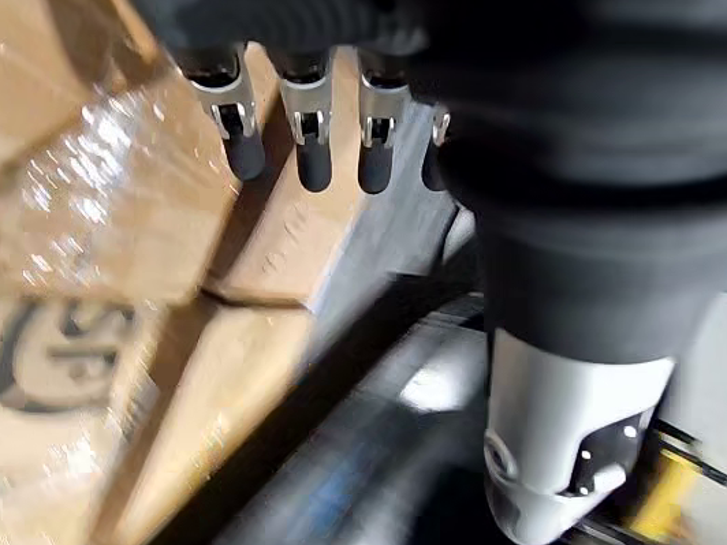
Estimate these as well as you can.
> Measured from the camera, is pixel (x=314, y=171) farther than pixel (x=533, y=428)?
yes
> Any idea how far pixel (x=641, y=305) is from pixel (x=12, y=365)? A rough figure will do. Tell me briefly.
About 22cm apart.
> Need depth of pixel (x=641, y=305) from the camera. A rough figure will do. Tell me briefly.
Maybe 6cm.
> which one is more distant pixel (x=409, y=89) or pixel (x=12, y=365)
Tell me briefly.
pixel (x=12, y=365)
> What's the distance to pixel (x=506, y=256) from the camera position? A rough figure will do. Tell me briefly.
7cm, roughly.
> Between pixel (x=409, y=89) and pixel (x=571, y=353), how far is it? A rough figure will do. Tell me briefly.
Around 5cm.
